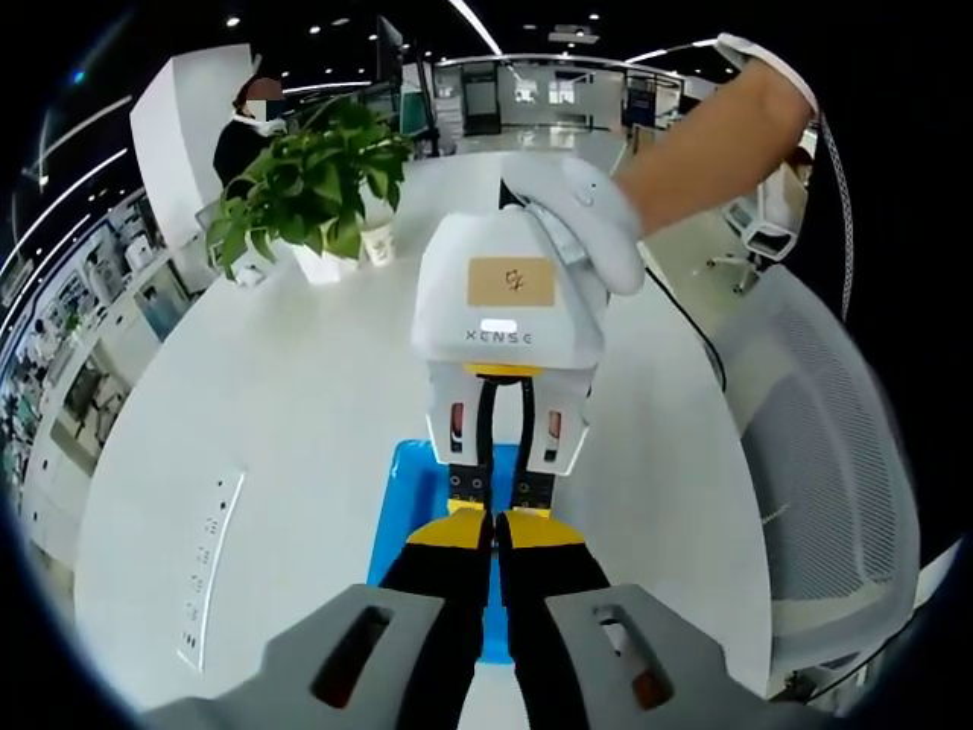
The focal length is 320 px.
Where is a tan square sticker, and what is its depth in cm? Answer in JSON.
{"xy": [505, 280], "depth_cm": 9.0}
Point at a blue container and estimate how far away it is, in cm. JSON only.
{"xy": [417, 490], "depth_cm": 26.9}
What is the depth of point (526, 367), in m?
0.096
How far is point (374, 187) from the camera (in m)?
0.444
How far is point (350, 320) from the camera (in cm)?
46.0
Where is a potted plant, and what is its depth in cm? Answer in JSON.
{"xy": [320, 190], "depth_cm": 34.1}
